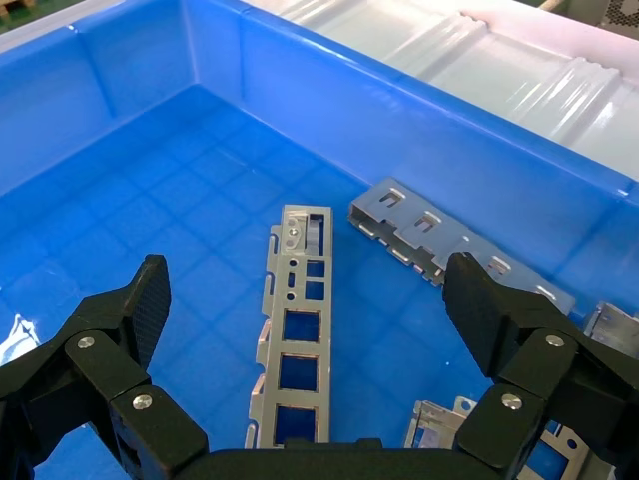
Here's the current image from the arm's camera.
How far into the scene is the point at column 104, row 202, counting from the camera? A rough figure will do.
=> roughly 25 cm
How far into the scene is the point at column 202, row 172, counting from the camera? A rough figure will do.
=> roughly 27 cm
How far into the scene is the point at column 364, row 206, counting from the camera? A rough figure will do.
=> roughly 24 cm
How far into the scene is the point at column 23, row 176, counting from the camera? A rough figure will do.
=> roughly 26 cm
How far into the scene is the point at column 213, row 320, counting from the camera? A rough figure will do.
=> roughly 21 cm
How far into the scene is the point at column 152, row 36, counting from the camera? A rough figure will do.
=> roughly 27 cm
